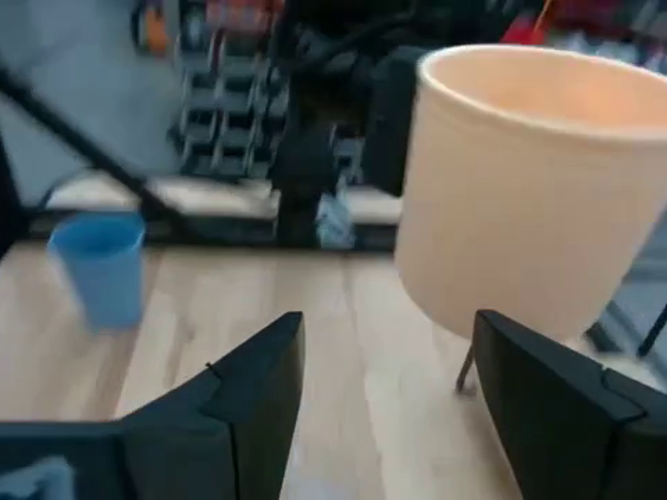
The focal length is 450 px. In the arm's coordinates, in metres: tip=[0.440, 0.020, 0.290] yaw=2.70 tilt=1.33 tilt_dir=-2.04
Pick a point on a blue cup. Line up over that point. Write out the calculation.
Blue cup: pixel (95, 243)
Where the gripper would land: below the image
Offset right in the image: about -0.244 m
Offset up in the image: about 0.301 m
Image right, in the arm's axes = (cos(yaw), sin(yaw)) = (cos(2.70), sin(2.70)) = (-0.904, 0.427)
Image up, in the arm's axes = (-sin(yaw), cos(yaw)) = (-0.427, -0.904)
Move = offset right * image right + offset up * image up = -0.244 * (-0.904, 0.427) + 0.301 * (-0.427, -0.904) = (0.092, -0.376) m
Target = tip + move = (0.440, 0.020) + (0.092, -0.376) = (0.532, -0.356) m
Length of the move = sqrt(0.092^2 + (-0.376)^2) = 0.387 m
Lined up to begin with (within 0.02 m)? 0.387 >= 0.02, so no
